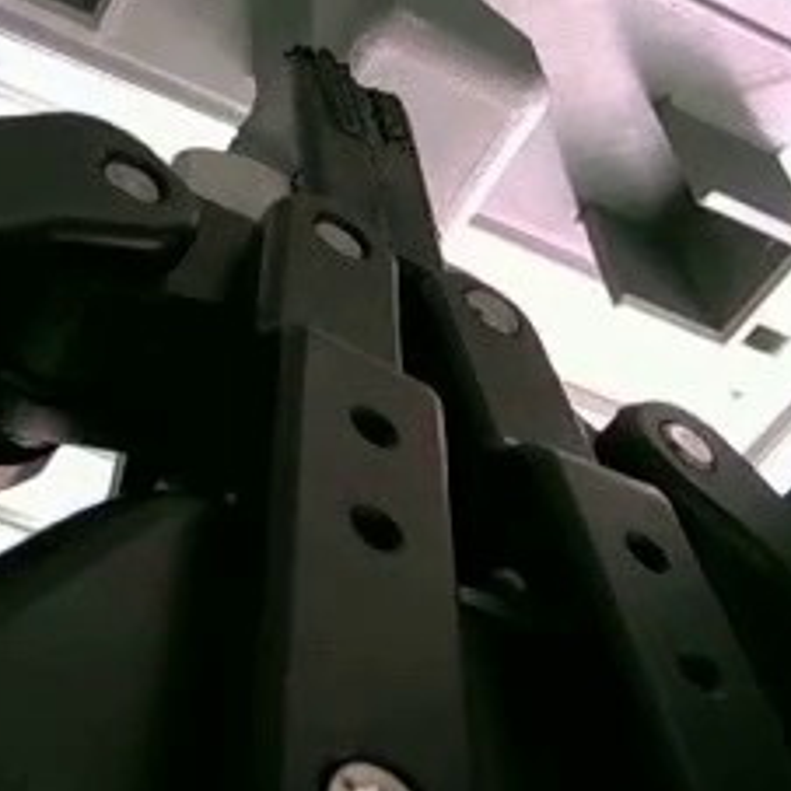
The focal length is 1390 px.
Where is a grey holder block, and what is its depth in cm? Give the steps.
Location: (708, 257)
Opposite edges: (645, 309), (761, 147)
Apparent size = sqrt((761 - 645)^2 + (309 - 147)^2) = 199 px
Real size ≈ 4.9 cm
Depth = focal length * real size / apparent size = 1390 * 4.9 / 199 = 34.2 cm
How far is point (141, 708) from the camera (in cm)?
7.3
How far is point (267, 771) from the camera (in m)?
0.065
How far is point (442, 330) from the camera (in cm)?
12.2
